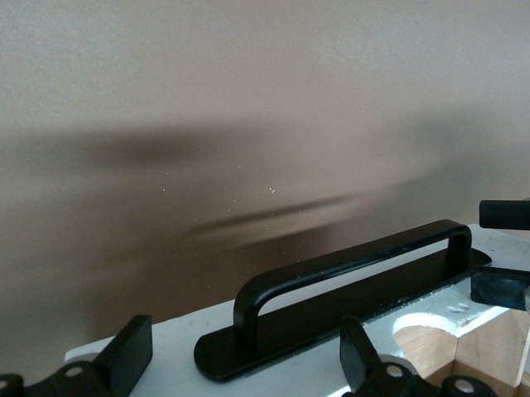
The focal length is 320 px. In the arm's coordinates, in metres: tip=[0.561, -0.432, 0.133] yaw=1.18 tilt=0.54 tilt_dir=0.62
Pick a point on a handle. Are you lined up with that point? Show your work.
Handle: pixel (267, 285)
Going straight down, the gripper lands at: (247, 323)
Offset right in the picture ≈ 0.008 m
Offset up in the picture ≈ 0.025 m
Picture right, in the arm's axes = (cos(yaw), sin(yaw)) = (cos(1.18), sin(1.18)) = (0.381, 0.925)
Picture up, in the arm's axes = (-sin(yaw), cos(yaw)) = (-0.925, 0.381)
Move = offset right * picture right + offset up * picture up = 0.008 * (0.381, 0.925) + 0.025 * (-0.925, 0.381) = (-0.020, 0.017) m
Goal = tip + move = (0.561, -0.432) + (-0.020, 0.017) = (0.541, -0.415) m
Distance to move = sqrt((-0.020)^2 + 0.017^2) = 0.026 m
Lined up (within 0.02 m)? 0.026 >= 0.02, so no
